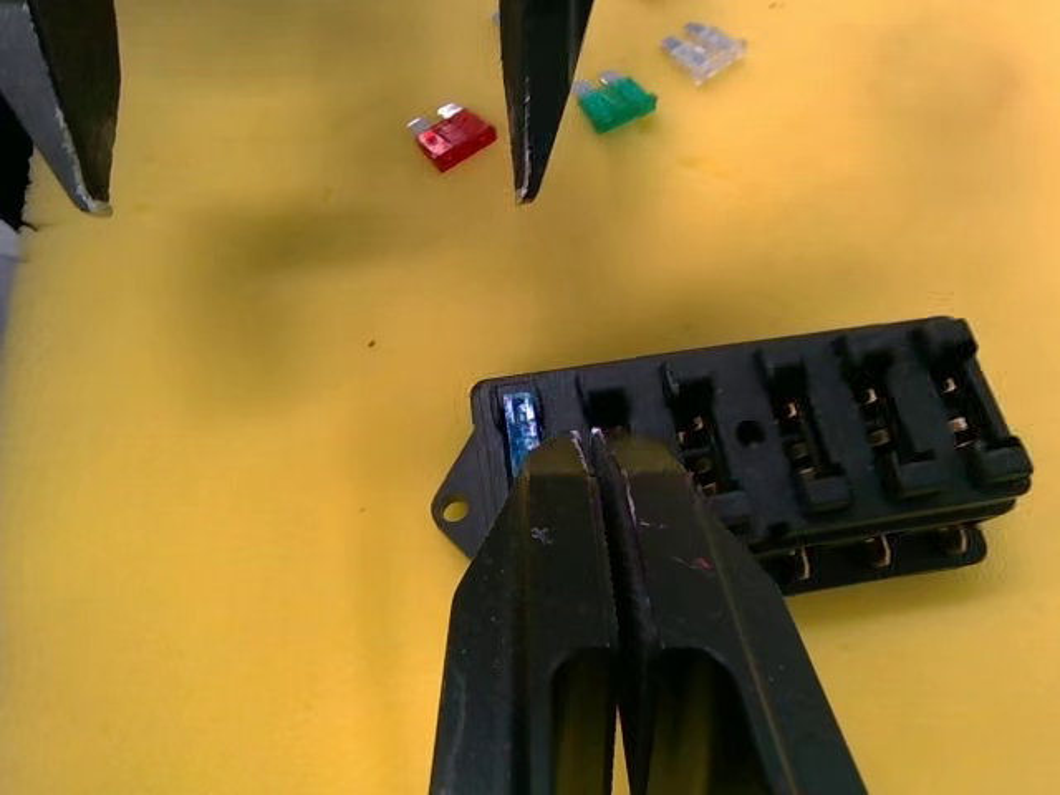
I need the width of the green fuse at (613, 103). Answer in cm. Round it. Looks like 2 cm.
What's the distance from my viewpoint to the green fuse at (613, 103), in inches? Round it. Estimated at 7 in.
